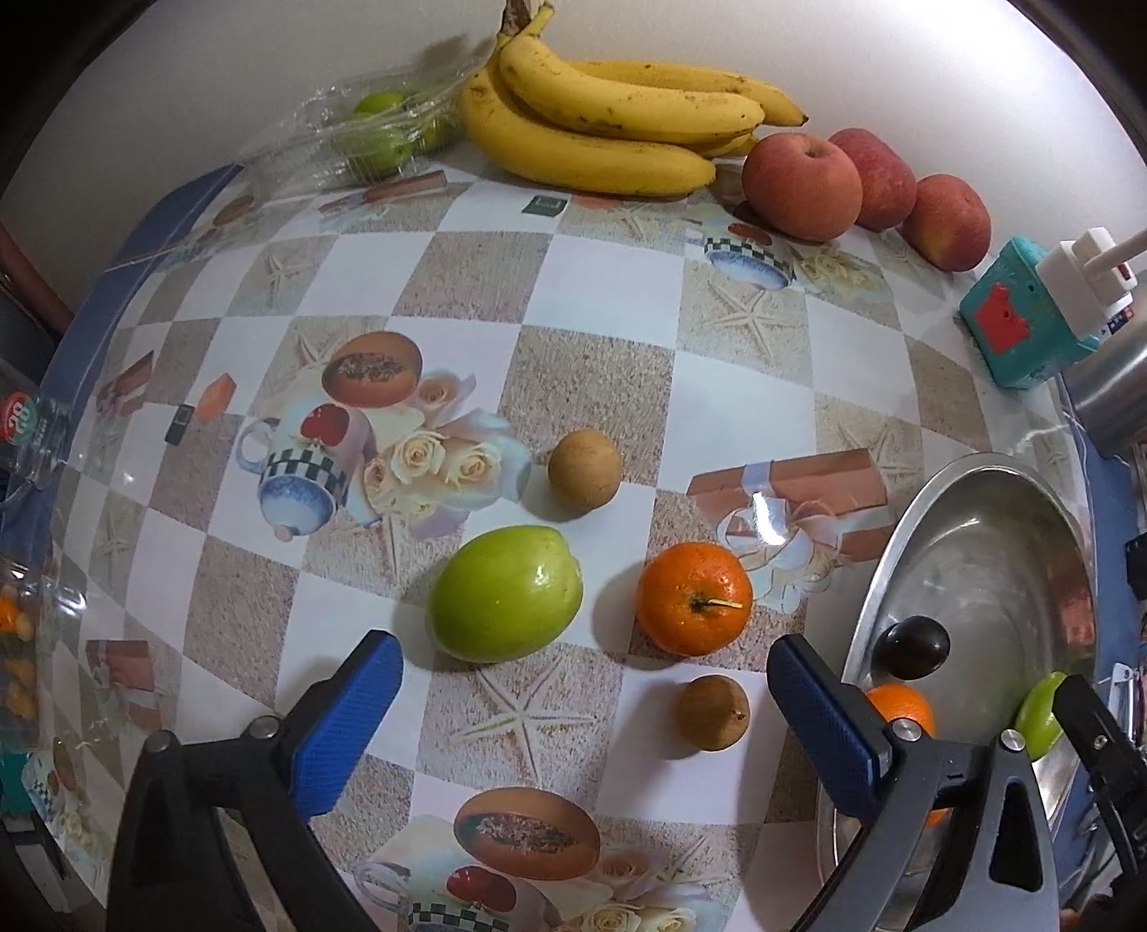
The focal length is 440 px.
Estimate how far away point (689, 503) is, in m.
0.161
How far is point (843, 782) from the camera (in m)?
0.064
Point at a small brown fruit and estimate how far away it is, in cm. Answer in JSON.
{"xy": [710, 713], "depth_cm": 12.2}
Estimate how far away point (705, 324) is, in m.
0.182
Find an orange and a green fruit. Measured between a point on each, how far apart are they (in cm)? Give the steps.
Orange: at (695, 590), depth ≈ 12.5 cm
Green fruit: at (507, 593), depth ≈ 12.0 cm
Gap in the image plane ≈ 5.4 cm
Depth gap = 12.5 − 12.0 = 0.5 cm
Straight-line distance = √(gap in the image plane² + depth gap²) = √(5.4² + 0.5²) = 5.4 cm
